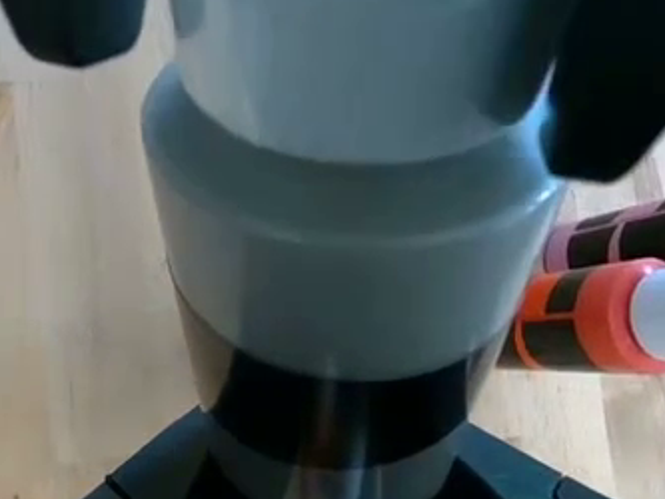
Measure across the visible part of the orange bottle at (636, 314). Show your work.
Actual size ≈ 3.2 cm
Edge pixels: (636, 260), (636, 372)
Size in the image = 372 - 260 = 112 px
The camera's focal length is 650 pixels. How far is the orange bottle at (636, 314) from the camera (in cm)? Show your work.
Depth = focal length * actual size / size in the image = 650 * 3.2 / 112 = 18.6 cm
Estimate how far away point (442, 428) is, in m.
0.06
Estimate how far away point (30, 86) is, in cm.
20.7
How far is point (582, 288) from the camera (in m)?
0.19
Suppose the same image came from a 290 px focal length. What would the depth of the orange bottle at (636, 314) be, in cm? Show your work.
Depth = focal length * actual size / size in the image = 290 * 3.2 / 112 = 8.3 cm
